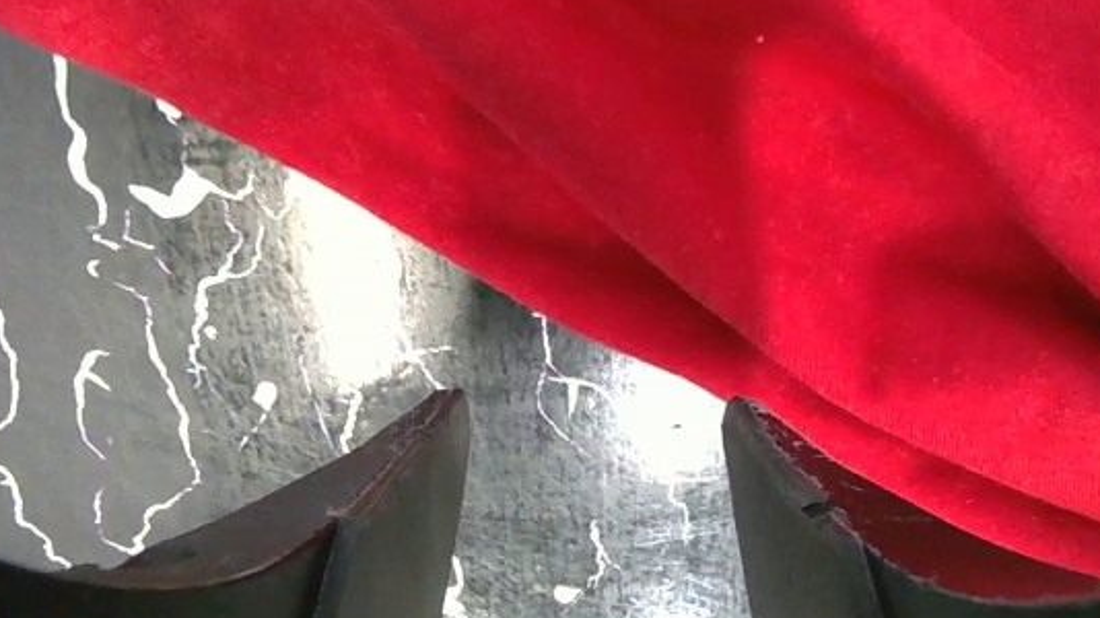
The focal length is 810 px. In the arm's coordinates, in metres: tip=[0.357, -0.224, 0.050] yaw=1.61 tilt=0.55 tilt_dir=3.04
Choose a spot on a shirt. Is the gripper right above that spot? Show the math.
Shirt: pixel (769, 62)
Where the gripper would land: (584, 347)
Gap right in the image ≈ 0.035 m
Gap up in the image ≈ 0.064 m
Image right, in the arm's axes = (cos(yaw), sin(yaw)) = (cos(1.61), sin(1.61)) = (-0.039, 0.999)
Image up, in the arm's axes = (-sin(yaw), cos(yaw)) = (-0.999, -0.039)
Move = gap right × image right + gap up × image up = 0.035 × (-0.039, 0.999) + 0.064 × (-0.999, -0.039) = (-0.065, 0.032) m
Target = tip + move = (0.357, -0.224) + (-0.065, 0.032) = (0.292, -0.192) m
Distance to move = √((-0.065)² + 0.032²) = 0.072 m
Lined up (within 0.02 m)? 0.072 ≥ 0.02, so no
